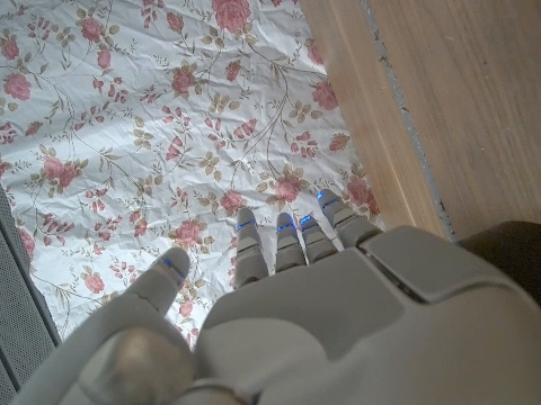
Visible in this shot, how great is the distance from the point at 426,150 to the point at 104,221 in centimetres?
64.8

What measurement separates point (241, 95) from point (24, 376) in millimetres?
1426

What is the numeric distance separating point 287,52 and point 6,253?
1.493 metres

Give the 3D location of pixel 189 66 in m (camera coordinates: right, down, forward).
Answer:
(-0.184, -0.285, 0.591)

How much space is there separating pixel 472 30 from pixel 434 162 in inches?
4.95

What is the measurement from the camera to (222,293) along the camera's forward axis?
1.792 feet

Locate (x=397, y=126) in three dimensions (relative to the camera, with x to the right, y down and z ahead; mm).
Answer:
(162, -89, 318)

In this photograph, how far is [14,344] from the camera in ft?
3.614

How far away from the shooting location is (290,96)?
55.5 cm

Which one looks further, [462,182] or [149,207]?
[149,207]

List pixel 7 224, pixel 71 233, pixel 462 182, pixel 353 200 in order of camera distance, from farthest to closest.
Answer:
pixel 7 224 → pixel 71 233 → pixel 353 200 → pixel 462 182

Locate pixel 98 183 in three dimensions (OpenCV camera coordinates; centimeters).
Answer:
(-40.4, -4.0, 60.9)

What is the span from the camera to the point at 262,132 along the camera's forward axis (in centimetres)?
55.6

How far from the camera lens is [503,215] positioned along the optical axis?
0.648ft

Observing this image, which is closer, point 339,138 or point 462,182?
point 462,182

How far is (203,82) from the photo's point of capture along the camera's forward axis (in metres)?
0.578

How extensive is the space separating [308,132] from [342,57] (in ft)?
0.511

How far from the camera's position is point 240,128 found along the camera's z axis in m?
0.562

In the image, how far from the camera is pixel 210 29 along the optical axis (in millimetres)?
579

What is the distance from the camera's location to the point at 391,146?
358mm

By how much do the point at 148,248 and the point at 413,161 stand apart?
0.541 m

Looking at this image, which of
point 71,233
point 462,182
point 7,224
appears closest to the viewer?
point 462,182

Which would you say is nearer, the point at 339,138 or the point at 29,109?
the point at 339,138
